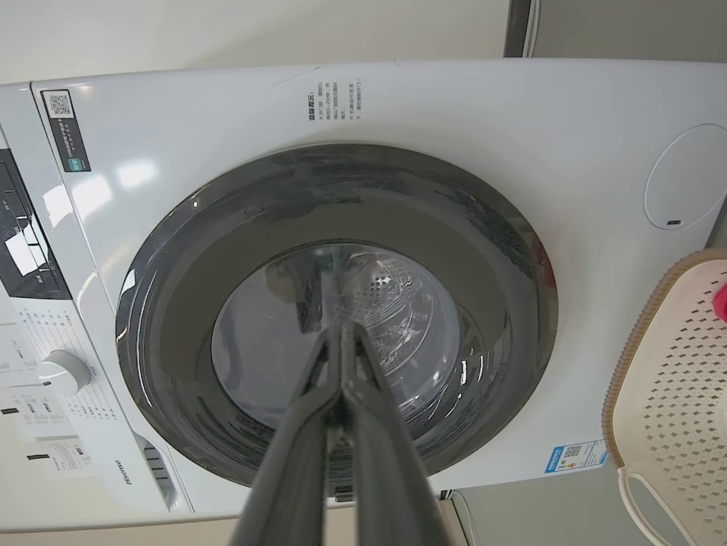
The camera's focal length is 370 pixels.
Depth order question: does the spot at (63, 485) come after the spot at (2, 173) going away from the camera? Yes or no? yes
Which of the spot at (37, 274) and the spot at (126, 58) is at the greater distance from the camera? spot at (126, 58)
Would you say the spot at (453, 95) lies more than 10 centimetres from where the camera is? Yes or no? yes
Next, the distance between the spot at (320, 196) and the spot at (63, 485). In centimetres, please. 65.4
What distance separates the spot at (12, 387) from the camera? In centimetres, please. 43.8
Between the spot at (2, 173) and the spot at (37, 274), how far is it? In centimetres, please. 10.7
